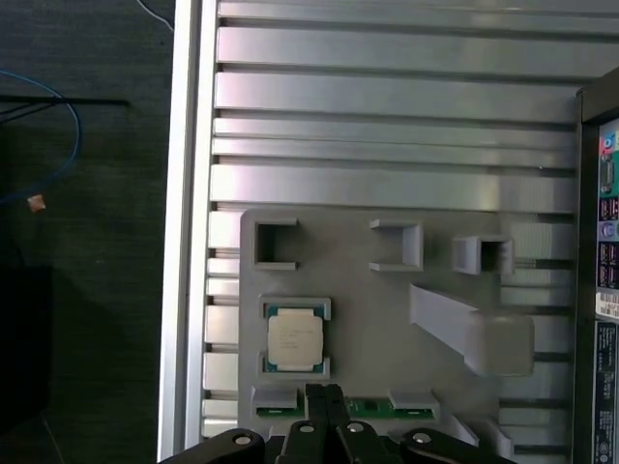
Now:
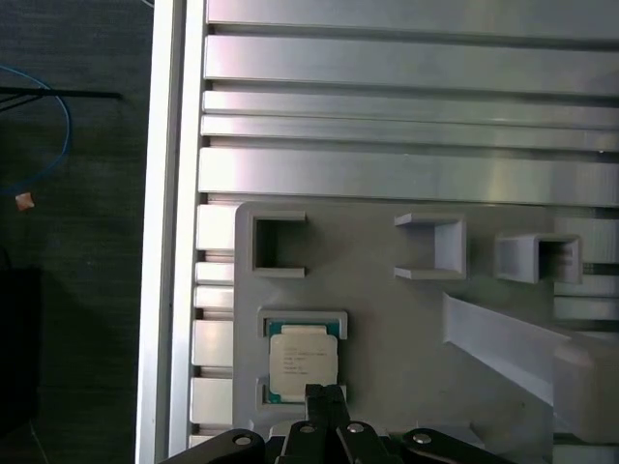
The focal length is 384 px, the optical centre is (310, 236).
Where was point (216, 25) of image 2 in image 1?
[224, 64]
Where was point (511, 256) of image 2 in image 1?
[463, 253]
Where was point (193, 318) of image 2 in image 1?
[206, 304]
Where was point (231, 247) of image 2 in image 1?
[237, 246]
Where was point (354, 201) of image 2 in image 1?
[337, 208]
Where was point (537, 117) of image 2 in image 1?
[488, 139]
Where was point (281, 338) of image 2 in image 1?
[277, 319]
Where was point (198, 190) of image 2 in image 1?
[210, 200]
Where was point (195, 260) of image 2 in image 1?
[207, 256]
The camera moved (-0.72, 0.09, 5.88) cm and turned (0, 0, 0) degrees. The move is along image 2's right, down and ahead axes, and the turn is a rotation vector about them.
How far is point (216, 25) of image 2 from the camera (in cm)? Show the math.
Match in image 1: (224, 64)
Lens distortion: small
Without the rotation = (224, 64) rotated by (0, 0, 0) degrees = (224, 64)
Disparity in y = 64 - 25 = 39 px
Pixels from centre = 64 - 236 = -172 px
Depth = (focal length * move down - pixels from centre * move ahead) / disparity = (384 * 0.09 - (-172) * 5.88) / 39 = (34.56 - (-1011.36)) / 39 = 1045.92 / 39 = 26.8 cm
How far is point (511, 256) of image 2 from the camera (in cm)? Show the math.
Match in image 1: (463, 253)
Lens distortion: small
Without the rotation = (463, 253) rotated by (0, 0, 0) degrees = (463, 253)
Disparity in x = 463 - 511 = -48 px
Pixels from centre = 463 - 310 = 153 px
Depth = (focal length * move right - pixels from centre * move ahead) / disparity = (384 * (-0.72) - 153 * 5.88) / (-48) = (-276.48 - 899.64) / (-48) = -1176.12 / (-48) = 24.5 cm
